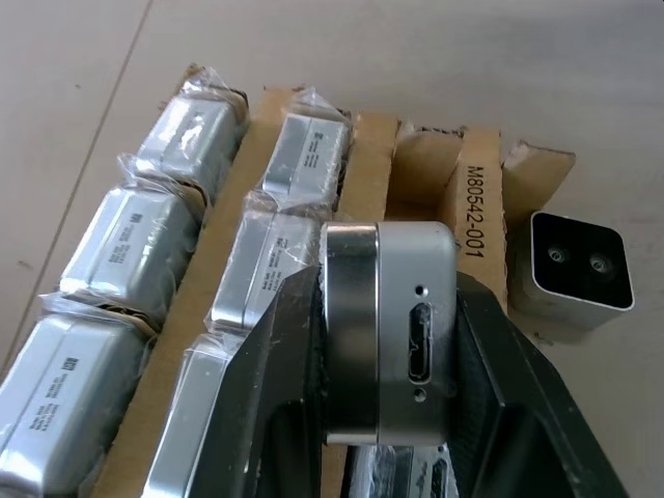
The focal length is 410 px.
greater camera distance (the surface at (121, 281), the surface at (470, 430)) - The surface at (121, 281).
greater camera distance (the surface at (453, 171), the surface at (309, 367)) - The surface at (453, 171).
greater camera distance (the surface at (394, 460), the surface at (320, 356)) - The surface at (394, 460).
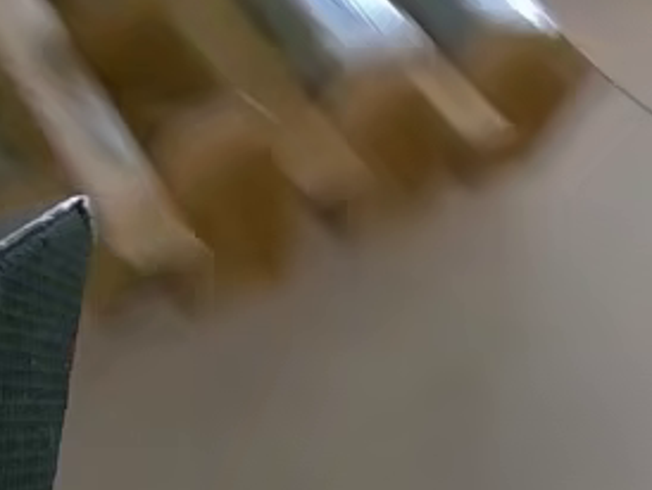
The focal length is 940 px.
greater camera distance (the surface at (310, 148), the surface at (20, 350)) - The surface at (310, 148).
greater camera distance (the surface at (567, 89), the surface at (34, 122)) - The surface at (567, 89).
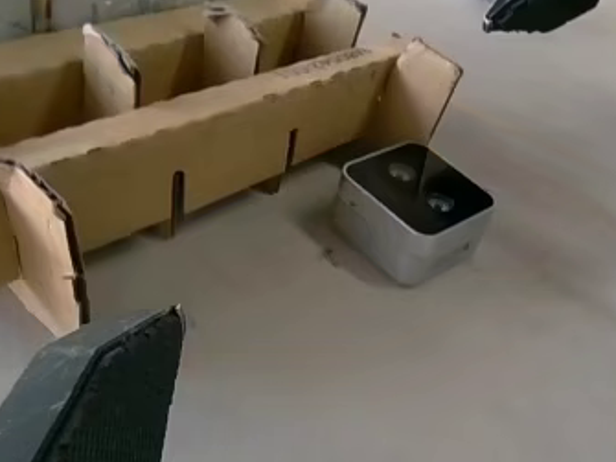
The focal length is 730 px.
greater camera distance (the surface at (46, 74), the surface at (94, 332)) - The surface at (46, 74).
greater camera distance (the surface at (567, 8), the surface at (576, 451)) - The surface at (567, 8).
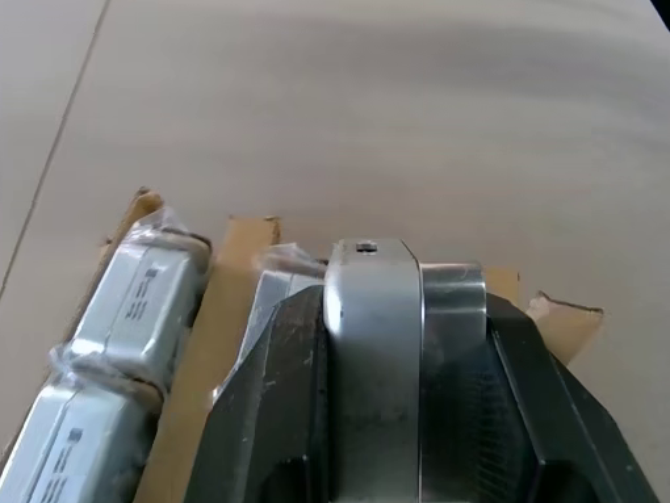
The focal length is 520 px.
greater camera distance (the surface at (482, 3), the surface at (329, 319)) - The surface at (482, 3).
greater camera distance (the surface at (397, 306), the surface at (49, 95)) - The surface at (49, 95).
